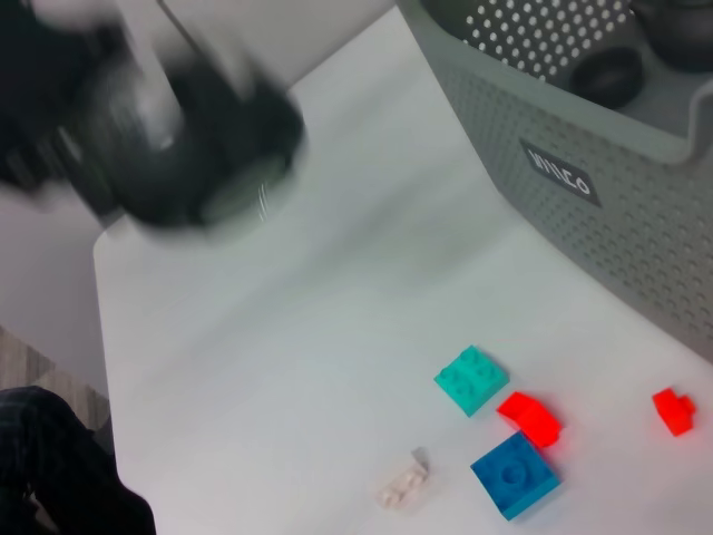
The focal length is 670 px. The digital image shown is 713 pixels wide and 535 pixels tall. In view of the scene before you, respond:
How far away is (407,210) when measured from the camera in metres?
0.53

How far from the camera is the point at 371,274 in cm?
50.1

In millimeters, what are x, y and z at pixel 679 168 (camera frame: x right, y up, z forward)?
(104, 34, 226)

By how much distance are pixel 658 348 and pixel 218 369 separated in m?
0.32

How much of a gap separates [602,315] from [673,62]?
199 mm

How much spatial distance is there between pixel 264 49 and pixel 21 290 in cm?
40.0

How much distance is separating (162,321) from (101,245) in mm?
214

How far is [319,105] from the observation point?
0.72m

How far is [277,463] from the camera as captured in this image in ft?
1.42

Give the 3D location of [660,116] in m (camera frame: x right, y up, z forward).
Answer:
(0.197, 0.102, 0.452)

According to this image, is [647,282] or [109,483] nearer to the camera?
[647,282]

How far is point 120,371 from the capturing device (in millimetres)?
593

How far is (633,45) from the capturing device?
50.4cm

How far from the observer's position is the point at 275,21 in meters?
0.75

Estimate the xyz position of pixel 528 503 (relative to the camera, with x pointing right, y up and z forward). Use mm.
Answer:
(80, -113, 329)

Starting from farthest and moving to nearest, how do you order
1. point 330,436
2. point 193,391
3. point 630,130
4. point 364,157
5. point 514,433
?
point 364,157
point 193,391
point 330,436
point 514,433
point 630,130

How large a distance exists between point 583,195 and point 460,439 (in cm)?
15.1

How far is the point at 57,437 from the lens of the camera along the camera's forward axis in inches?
50.51

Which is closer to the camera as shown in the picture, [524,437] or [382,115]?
[524,437]

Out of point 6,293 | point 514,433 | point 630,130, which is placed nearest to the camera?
point 630,130

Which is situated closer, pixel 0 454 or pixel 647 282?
pixel 647 282

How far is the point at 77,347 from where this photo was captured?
87.2cm

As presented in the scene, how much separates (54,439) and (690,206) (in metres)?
1.30
